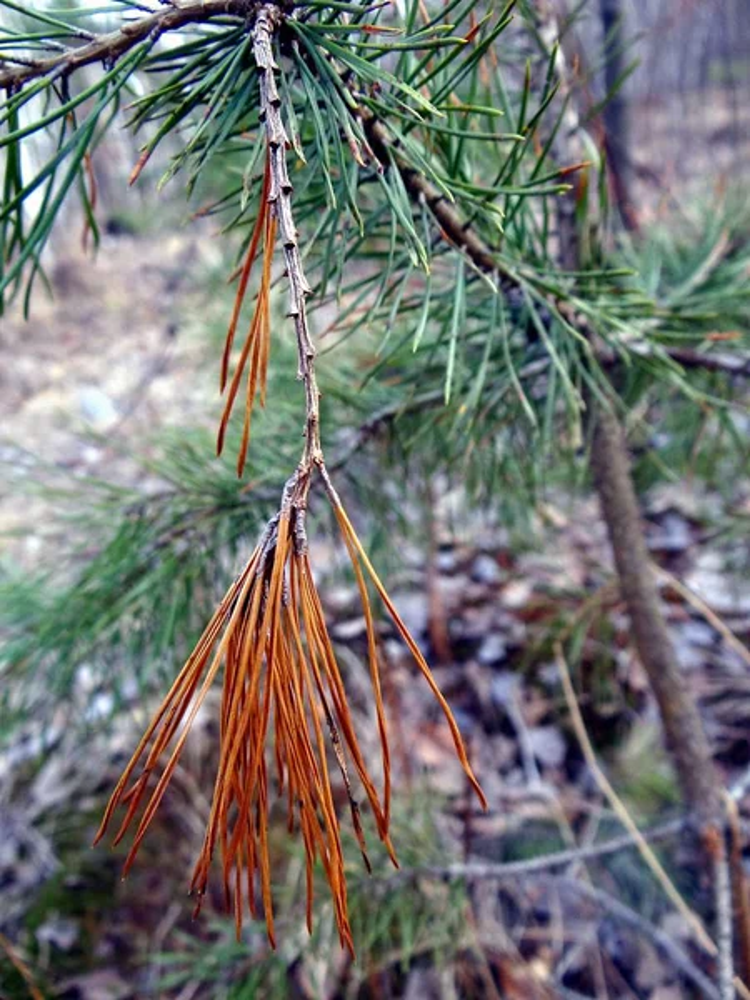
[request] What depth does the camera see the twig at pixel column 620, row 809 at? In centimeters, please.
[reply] 67.3cm
